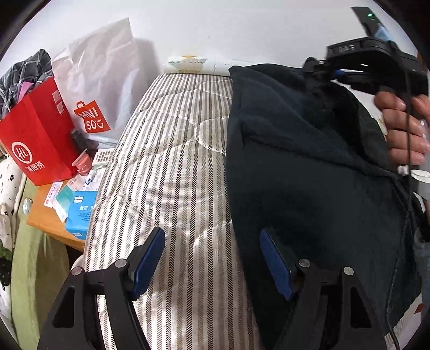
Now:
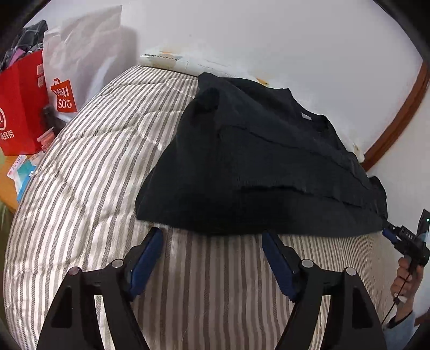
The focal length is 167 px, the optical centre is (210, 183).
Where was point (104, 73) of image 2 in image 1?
[130, 87]
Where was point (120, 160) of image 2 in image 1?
[196, 175]
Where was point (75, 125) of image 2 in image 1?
[128, 146]
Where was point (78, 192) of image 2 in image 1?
[163, 214]
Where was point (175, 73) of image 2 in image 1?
[204, 76]
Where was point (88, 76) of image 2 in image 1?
[115, 93]
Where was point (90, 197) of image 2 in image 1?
[179, 217]
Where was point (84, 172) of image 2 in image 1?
[162, 193]
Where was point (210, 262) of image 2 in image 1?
hidden
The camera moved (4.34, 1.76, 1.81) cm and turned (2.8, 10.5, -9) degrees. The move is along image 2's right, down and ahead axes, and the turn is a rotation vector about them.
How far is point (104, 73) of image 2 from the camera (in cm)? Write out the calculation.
Match in image 1: (130, 87)
Lens distortion: too large to triangulate
Depth by eye ≈ 25.8 cm
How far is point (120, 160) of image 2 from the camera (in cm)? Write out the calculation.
Match in image 1: (196, 175)
Lens distortion: too large to triangulate
Depth by eye ≈ 14.3 cm
